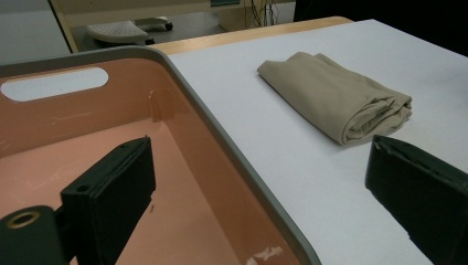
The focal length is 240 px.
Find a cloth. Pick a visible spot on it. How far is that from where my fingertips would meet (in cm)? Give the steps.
Where the fingertips would meet: at (254, 148), depth ≈ 11.4 cm
Cloth: at (337, 96), depth ≈ 29.0 cm
Forward = object depth - fingertip depth = 29.0 - 11.4 = 17.6 cm
Right of the fingertips ≈ 11.5 cm
Down from the fingertips ≈ -5.1 cm
Total distance = sqrt(forward^2 + right^2 + down^2) = sqrt(17.6^2 + 11.5^2 + (-5.1)^2) = 21.6 cm
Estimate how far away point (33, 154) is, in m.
0.238
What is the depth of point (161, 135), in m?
0.271
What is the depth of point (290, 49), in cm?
46.6
